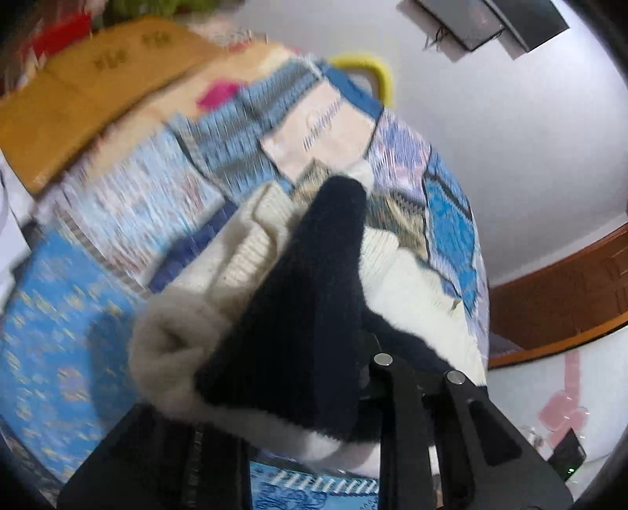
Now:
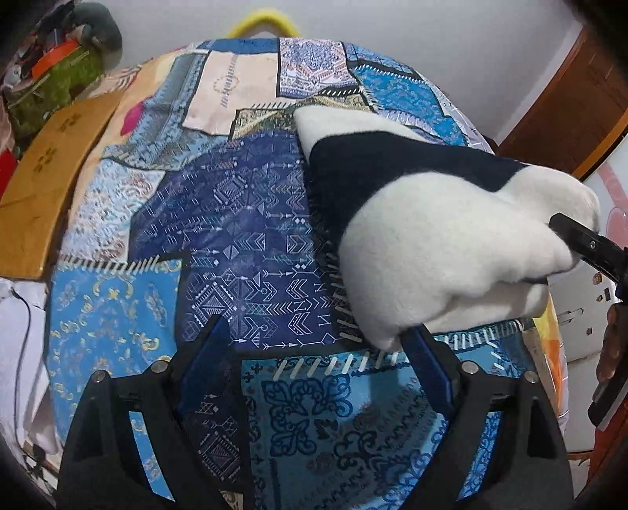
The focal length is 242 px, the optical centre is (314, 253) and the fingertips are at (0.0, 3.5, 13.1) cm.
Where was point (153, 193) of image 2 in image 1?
[202, 220]
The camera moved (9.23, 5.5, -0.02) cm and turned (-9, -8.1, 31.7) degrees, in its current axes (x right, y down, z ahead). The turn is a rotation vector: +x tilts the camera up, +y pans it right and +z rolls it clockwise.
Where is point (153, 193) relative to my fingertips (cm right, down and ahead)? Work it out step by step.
Same point in image 1: (202, 220)
Lens distortion: too large to triangulate
Depth ≈ 22.3 cm
Right of the camera ≈ -18.1 cm
Down from the camera ≈ -6.8 cm
From the fingertips = (right, down, depth) - fingertips = (-18.1, -6.8, 22.3) - (0.0, 3.5, 13.1) = (-18.1, -10.3, 9.2) cm
Between the fingers? no
